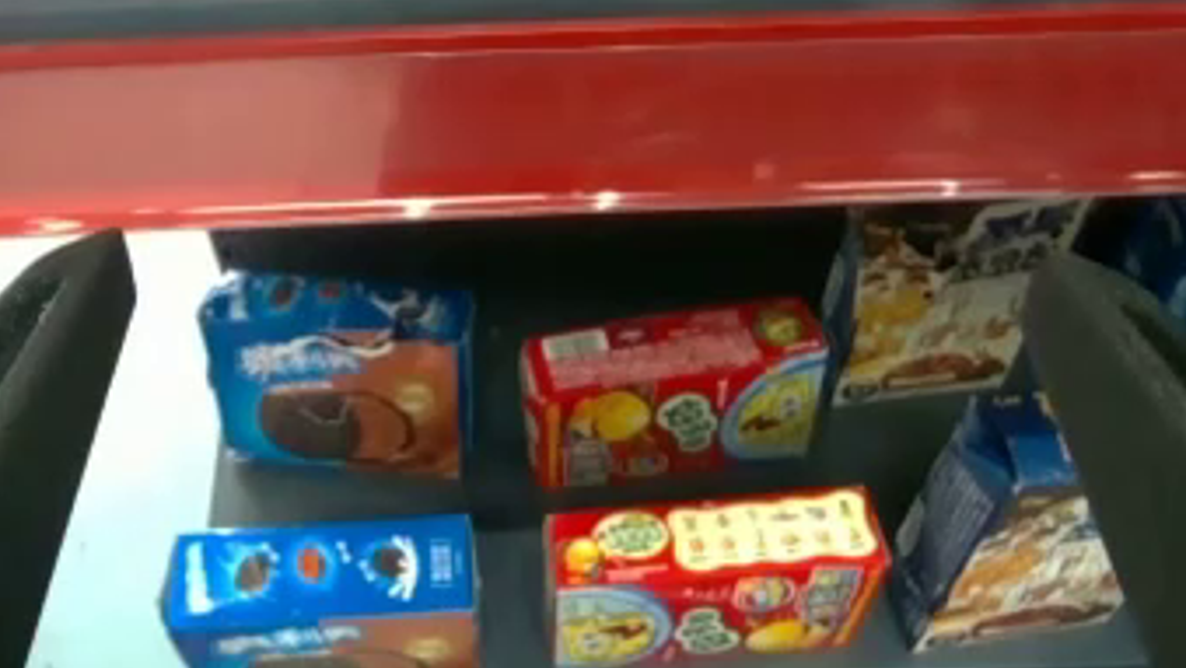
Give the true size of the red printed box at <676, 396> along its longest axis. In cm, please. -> Approx. 15.2 centimeters
